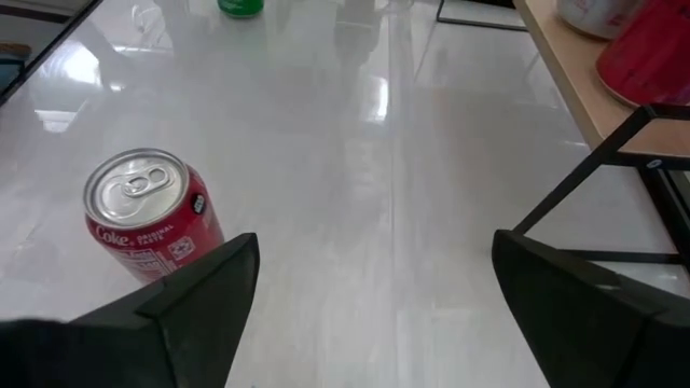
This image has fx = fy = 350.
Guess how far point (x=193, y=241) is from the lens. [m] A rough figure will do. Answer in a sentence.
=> The camera is 0.21 meters from point (x=193, y=241).
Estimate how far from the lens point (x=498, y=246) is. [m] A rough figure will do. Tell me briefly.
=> 0.10 meters, roughly.
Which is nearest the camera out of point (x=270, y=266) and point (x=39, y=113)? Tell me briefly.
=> Looks like point (x=270, y=266).
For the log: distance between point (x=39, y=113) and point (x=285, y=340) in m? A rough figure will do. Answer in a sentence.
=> It comes to 0.36 meters.
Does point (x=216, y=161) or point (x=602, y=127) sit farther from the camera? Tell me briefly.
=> Point (x=216, y=161), I'd say.
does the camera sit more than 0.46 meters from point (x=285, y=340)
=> no
